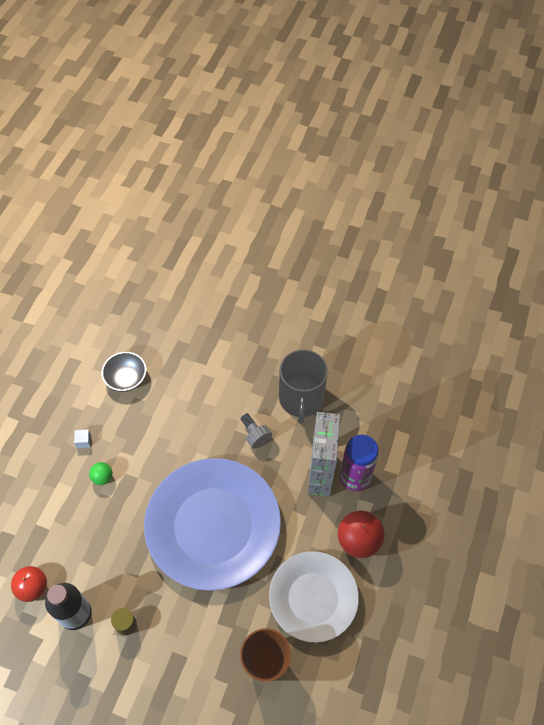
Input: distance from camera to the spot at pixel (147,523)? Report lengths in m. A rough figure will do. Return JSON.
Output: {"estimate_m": 1.4}
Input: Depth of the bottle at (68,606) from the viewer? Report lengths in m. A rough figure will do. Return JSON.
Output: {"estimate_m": 1.3}
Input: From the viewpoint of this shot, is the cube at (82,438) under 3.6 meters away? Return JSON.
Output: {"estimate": true}
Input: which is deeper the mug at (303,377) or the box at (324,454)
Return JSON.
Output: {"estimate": "mug"}
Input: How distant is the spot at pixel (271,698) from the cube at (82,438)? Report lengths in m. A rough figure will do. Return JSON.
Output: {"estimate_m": 0.6}
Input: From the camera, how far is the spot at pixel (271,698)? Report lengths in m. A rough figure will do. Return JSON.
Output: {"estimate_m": 1.3}
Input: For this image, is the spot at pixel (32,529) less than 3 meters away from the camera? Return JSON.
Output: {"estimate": true}
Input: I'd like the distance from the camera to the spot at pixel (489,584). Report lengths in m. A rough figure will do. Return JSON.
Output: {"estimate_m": 1.4}
